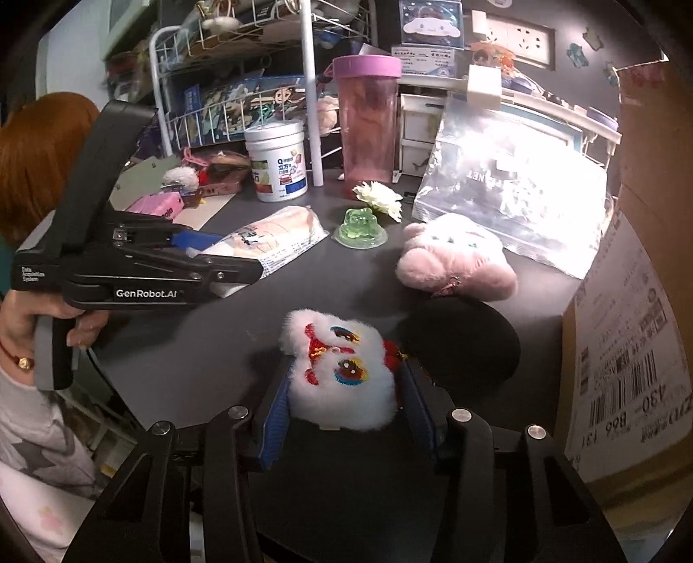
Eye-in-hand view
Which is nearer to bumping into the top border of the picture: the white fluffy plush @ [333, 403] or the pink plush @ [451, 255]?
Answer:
the pink plush
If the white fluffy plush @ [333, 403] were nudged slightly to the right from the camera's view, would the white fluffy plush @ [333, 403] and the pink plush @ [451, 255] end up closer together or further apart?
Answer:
closer together
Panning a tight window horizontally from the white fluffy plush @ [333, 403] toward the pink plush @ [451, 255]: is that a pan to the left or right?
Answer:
right
